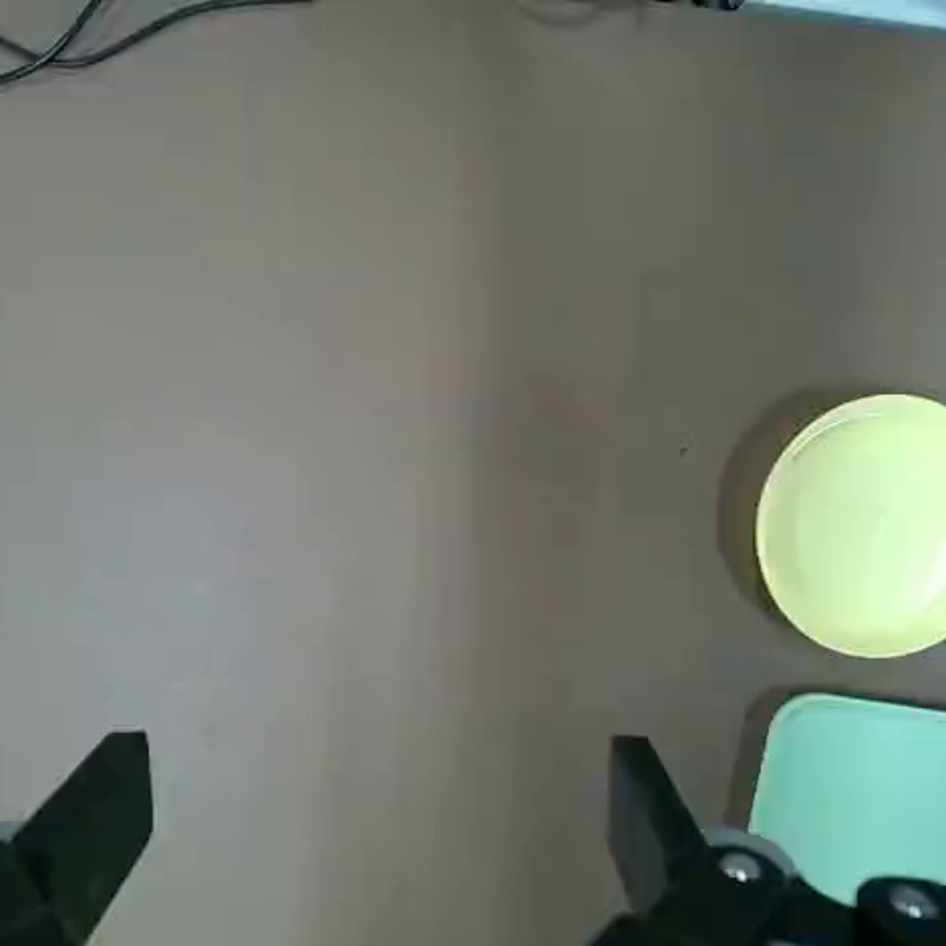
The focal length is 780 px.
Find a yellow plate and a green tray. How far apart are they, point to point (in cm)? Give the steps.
Yellow plate: pixel (886, 508), depth: about 55.4 cm
Green tray: pixel (872, 785), depth: about 57.2 cm
Gap in the image plane: about 20.6 cm
Depth gap = 57.2 - 55.4 = 1.8 cm
Straight-line distance = sqrt(gap in the image plane^2 + depth gap^2) = sqrt(20.6^2 + 1.8^2) = 20.7 cm
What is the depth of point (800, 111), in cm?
53.0
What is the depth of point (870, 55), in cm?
52.8
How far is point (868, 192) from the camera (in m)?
0.537
